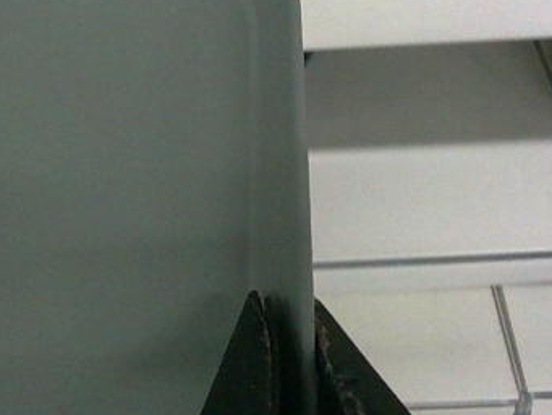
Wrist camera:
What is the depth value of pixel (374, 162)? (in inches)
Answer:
23.9in
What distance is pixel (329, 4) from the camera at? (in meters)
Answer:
0.295m
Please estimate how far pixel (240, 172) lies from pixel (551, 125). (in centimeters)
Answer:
57.7cm
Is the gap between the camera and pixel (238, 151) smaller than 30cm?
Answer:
yep
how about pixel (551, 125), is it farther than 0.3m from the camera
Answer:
yep
